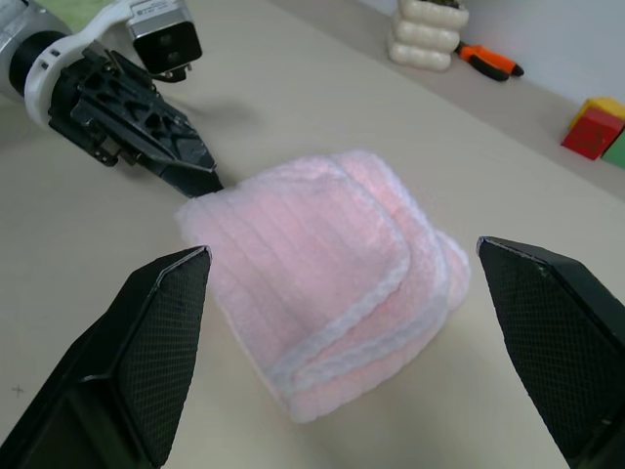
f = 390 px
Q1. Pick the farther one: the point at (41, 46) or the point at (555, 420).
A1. point at (41, 46)

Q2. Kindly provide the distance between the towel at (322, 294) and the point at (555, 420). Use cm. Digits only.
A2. 13.4

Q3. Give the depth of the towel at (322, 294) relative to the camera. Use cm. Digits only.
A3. 19.9

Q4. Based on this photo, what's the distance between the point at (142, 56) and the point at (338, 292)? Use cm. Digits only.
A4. 17.9

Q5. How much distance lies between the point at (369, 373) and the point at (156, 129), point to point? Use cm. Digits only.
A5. 17.0

